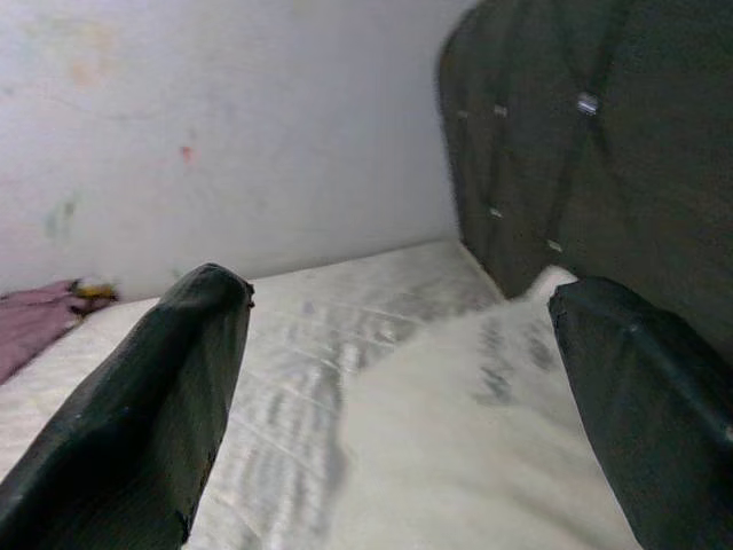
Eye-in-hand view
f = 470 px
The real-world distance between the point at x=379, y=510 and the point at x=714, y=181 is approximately 30 cm.
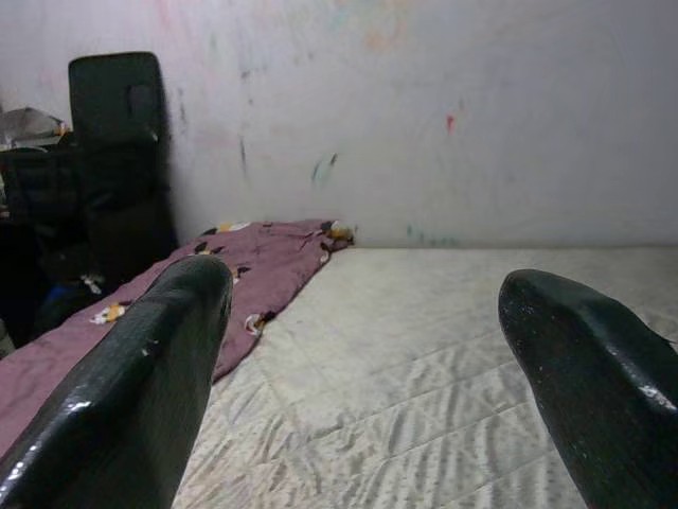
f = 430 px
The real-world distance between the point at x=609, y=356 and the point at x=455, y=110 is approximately 129 cm.
